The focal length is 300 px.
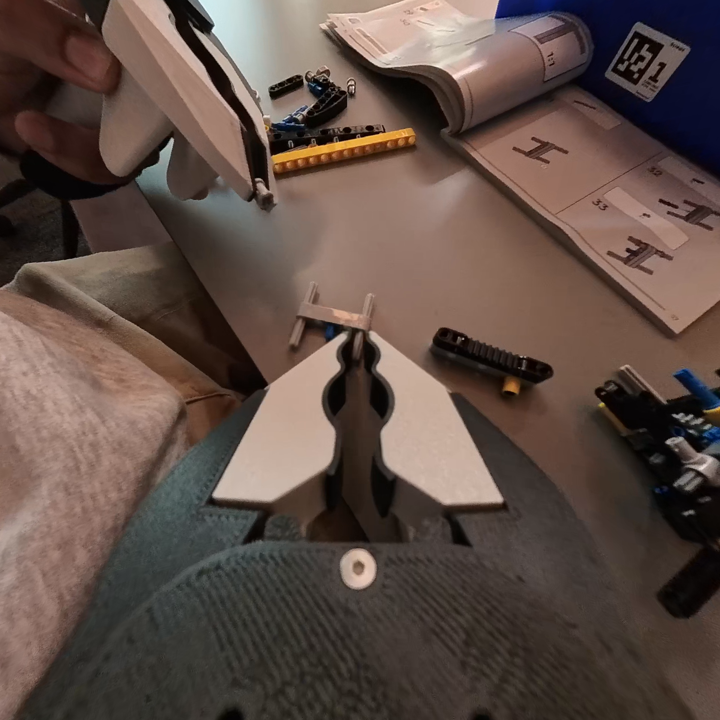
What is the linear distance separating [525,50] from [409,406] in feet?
0.890

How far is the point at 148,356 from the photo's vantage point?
178mm

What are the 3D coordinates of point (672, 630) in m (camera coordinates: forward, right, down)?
(0.116, 0.120, 0.104)

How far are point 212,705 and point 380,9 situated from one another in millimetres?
438

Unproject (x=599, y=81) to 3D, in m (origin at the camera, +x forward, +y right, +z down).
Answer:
(0.233, 0.184, -0.214)

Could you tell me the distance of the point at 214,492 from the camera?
0.065 metres

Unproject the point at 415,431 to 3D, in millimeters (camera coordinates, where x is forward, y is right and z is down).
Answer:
(81, 15, 19)

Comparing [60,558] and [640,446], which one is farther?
[640,446]

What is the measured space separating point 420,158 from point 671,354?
194 mm

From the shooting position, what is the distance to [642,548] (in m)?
0.127

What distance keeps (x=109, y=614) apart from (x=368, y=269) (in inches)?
6.54

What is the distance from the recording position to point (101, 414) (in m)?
0.106

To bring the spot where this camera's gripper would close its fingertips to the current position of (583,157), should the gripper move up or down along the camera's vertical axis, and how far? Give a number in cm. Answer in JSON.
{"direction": "up", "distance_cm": 12.7}

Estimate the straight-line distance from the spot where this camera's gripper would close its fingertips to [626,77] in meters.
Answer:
0.279

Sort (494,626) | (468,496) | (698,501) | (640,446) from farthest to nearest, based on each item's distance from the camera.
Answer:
(640,446)
(698,501)
(468,496)
(494,626)

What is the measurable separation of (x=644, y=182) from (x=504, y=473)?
0.828 ft

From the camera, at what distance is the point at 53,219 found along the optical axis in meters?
1.029

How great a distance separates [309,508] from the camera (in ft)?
0.230

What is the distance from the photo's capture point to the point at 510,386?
14.5 cm

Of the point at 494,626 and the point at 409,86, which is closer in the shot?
the point at 494,626

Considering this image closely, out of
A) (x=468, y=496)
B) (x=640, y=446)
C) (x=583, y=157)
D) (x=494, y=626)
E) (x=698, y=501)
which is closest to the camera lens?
(x=494, y=626)

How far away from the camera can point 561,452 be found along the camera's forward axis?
141 mm

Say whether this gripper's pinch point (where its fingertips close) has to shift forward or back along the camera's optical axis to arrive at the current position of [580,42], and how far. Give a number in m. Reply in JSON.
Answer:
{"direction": "forward", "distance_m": 0.064}

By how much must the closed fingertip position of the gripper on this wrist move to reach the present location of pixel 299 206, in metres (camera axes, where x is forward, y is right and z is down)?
(0.042, -0.039, -0.084)

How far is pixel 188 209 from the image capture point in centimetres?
19.2

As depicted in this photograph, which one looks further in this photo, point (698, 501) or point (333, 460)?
point (698, 501)

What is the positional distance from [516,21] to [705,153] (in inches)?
6.51
